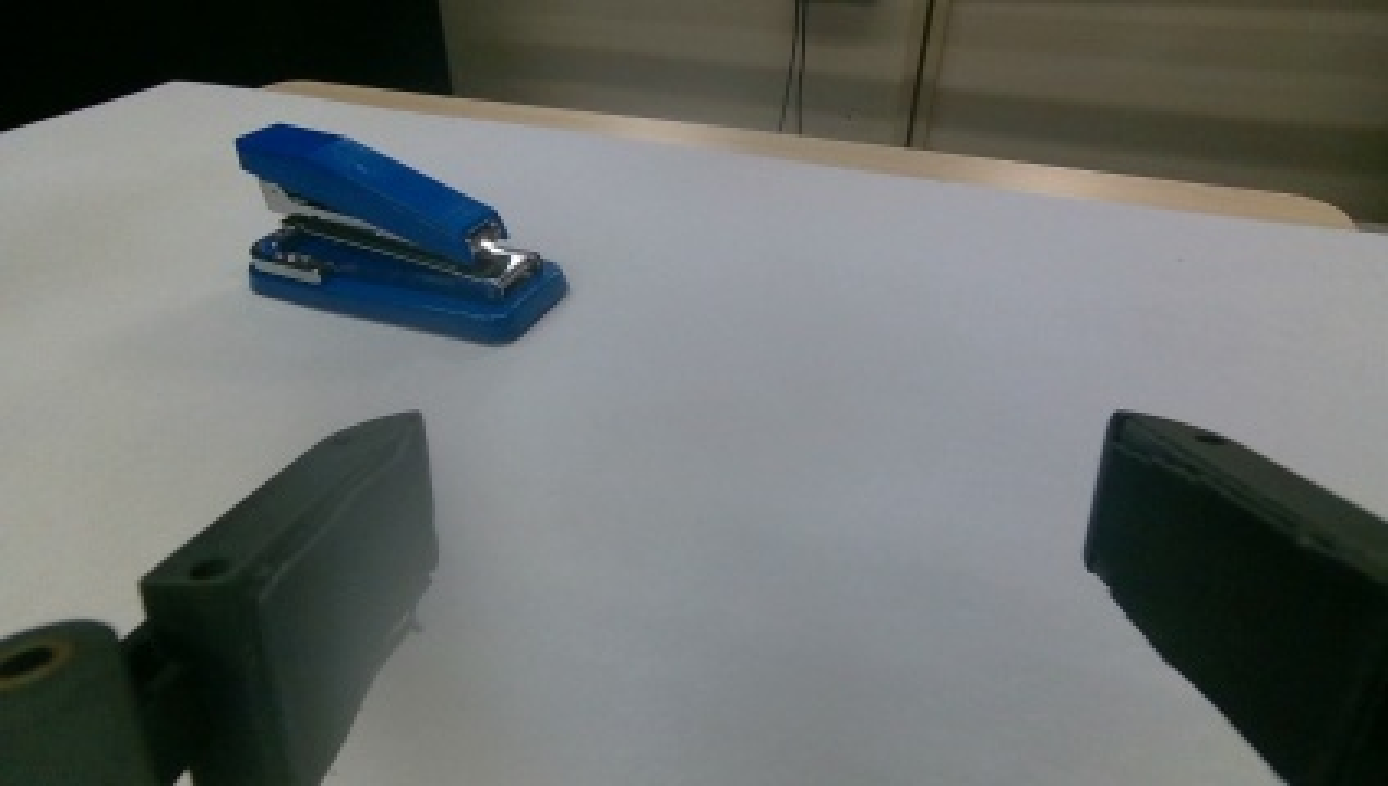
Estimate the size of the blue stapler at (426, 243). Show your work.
Actual size ~ 12.8 cm
Edges: (268, 208), (562, 273)
Size in pixels = sqrt((562 - 268)**2 + (273 - 208)**2) = 301 px
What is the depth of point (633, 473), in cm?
20.9
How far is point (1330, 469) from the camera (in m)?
0.201
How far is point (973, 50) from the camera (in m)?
1.301
